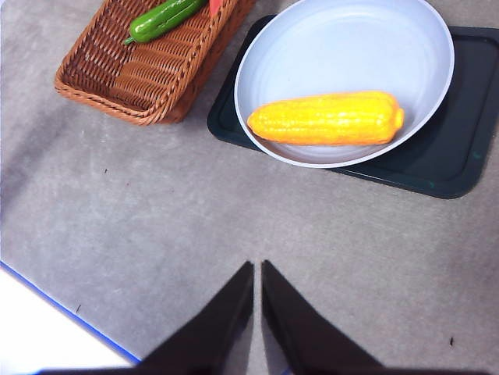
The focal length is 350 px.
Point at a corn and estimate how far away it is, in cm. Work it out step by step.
Position in the image: (364, 117)
Edge pixels: (249, 118), (403, 118)
Apparent size = 403 - 249 = 154 px
Real size: about 13.5 cm
Distance = focal length * real size / apparent size = 350 * 13.5 / 154 = 30.7 cm
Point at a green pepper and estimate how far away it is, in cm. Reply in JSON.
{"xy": [168, 15], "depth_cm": 45.8}
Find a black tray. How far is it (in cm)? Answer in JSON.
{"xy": [440, 163], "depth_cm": 29.3}
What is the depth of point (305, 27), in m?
0.384
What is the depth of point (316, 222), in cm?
31.6
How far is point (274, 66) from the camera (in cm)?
38.4
